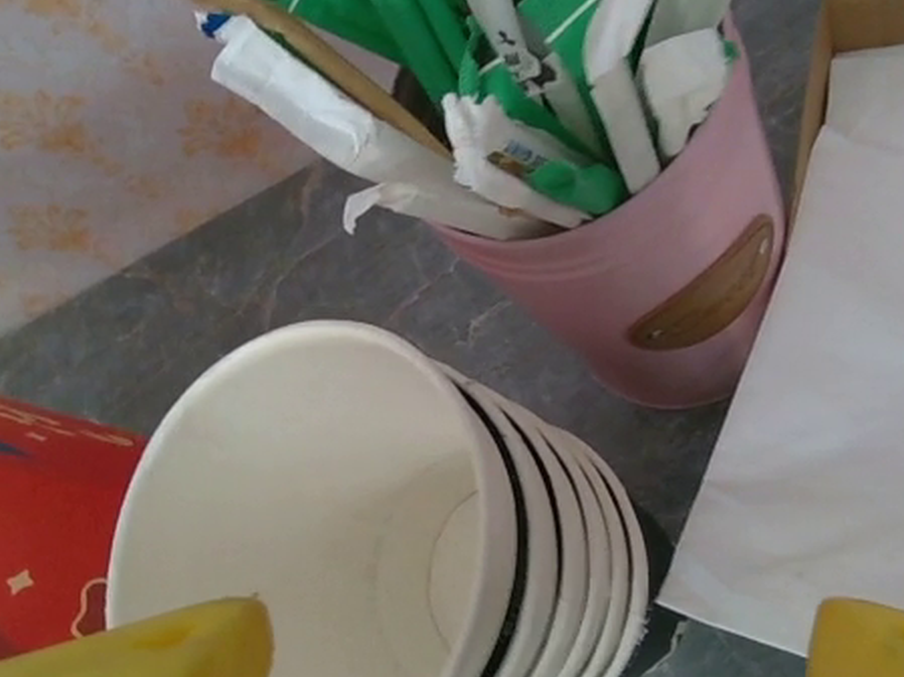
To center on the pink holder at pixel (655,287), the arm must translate right.
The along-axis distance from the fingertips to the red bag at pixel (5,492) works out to 9.9 cm.
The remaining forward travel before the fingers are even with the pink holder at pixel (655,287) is 14.2 cm.
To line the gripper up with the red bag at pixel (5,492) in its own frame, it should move 14.2 cm left and 5.4 cm down.
